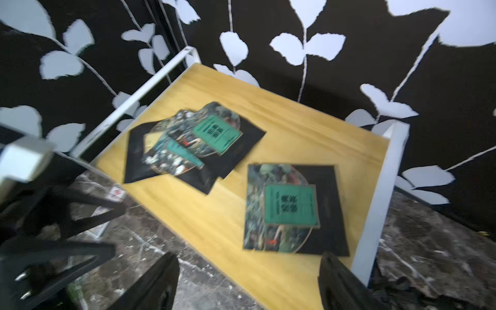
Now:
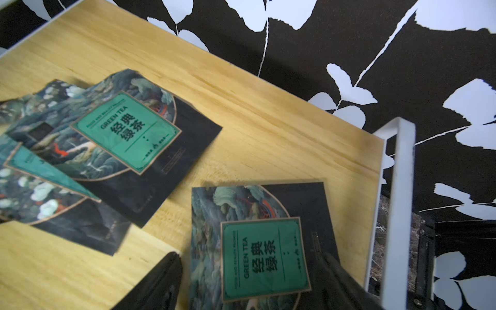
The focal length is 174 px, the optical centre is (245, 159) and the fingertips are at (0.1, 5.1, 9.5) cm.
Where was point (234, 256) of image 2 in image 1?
[270, 201]
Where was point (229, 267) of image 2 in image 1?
[267, 206]
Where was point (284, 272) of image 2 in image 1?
[301, 214]
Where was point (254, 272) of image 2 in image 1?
[282, 211]
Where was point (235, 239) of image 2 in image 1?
[271, 192]
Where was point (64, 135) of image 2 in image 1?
[187, 134]
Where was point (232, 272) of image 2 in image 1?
[269, 209]
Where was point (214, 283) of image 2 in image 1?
[259, 214]
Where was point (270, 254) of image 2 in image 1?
[293, 203]
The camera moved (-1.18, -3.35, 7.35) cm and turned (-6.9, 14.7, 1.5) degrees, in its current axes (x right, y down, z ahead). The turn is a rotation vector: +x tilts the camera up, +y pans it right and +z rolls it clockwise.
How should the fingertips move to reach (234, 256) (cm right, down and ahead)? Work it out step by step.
Match in image 1: (270, 201)
Lens distortion: small
With the camera's turn undone = (270, 201) rotated by (6.9, -14.7, -1.5) degrees = (226, 179)
Parallax in y = 179 - 256 = -77 px
Pixels from centre = 179 - 159 = 20 px
Depth = (focal length × move down - pixels from centre × move ahead) / parallax = (174 × (-3.35) - 20 × 7.35) / (-77) = (-582.9 - 147) / (-77) = -729.9 / (-77) = 9.5 cm
Right of the camera ≈ -0.6 cm
Down from the camera ≈ 5.0 cm
From the fingertips = (right, down, depth) - fingertips = (-0.6, 5.0, 9.5) - (0.1, 5.1, 9.5) = (-0.7, -0.1, 0.0) cm
Between the fingers? yes
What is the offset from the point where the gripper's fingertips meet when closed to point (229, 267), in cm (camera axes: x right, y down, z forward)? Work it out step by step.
Match in image 1: (267, 206)
Lens distortion: small
With the camera's turn undone = (267, 206) rotated by (6.9, -14.7, -1.5) degrees = (223, 184)
Parallax in y = 184 - 267 = -83 px
Pixels from centre = 184 - 159 = 25 px
Depth = (focal length × move down - pixels from centre × move ahead) / parallax = (174 × (-3.35) - 25 × 7.35) / (-83) = (-582.9 - 183.75) / (-83) = -766.65 / (-83) = 9.2 cm
Right of the camera ≈ -0.9 cm
Down from the camera ≈ 5.4 cm
From the fingertips = (right, down, depth) - fingertips = (-0.9, 5.4, 9.2) - (0.1, 5.1, 9.5) = (-1.0, 0.3, -0.3) cm
Between the fingers? yes
